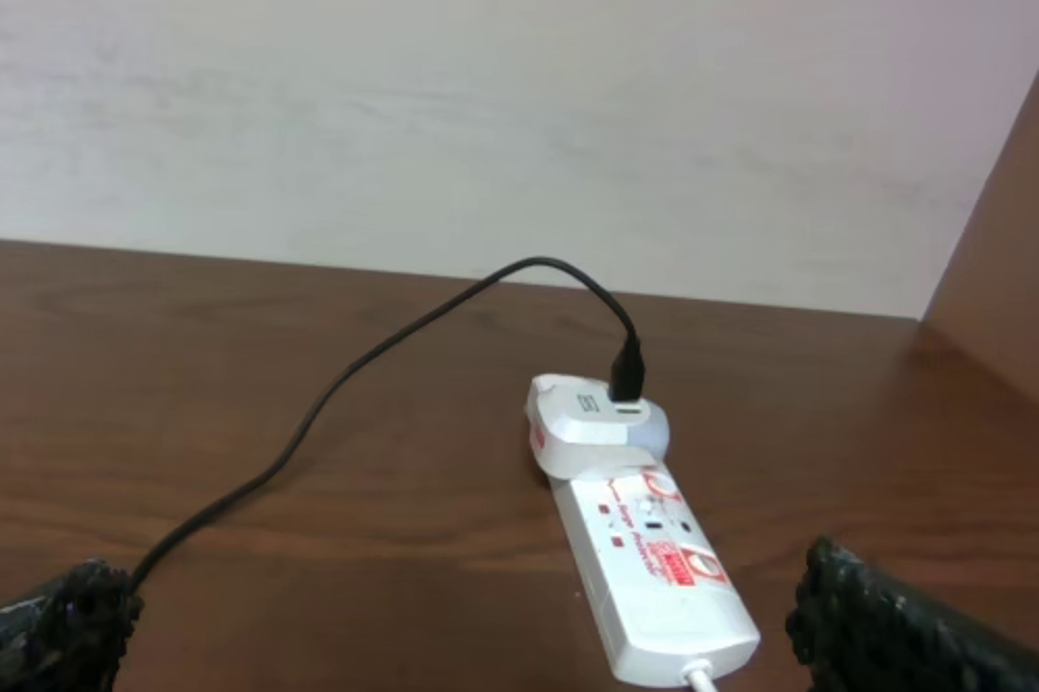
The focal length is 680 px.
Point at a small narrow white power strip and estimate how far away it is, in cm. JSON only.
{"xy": [678, 626], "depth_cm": 27.3}
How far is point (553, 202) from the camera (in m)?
0.61
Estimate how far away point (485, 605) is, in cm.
30.4
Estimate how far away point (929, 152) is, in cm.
60.9
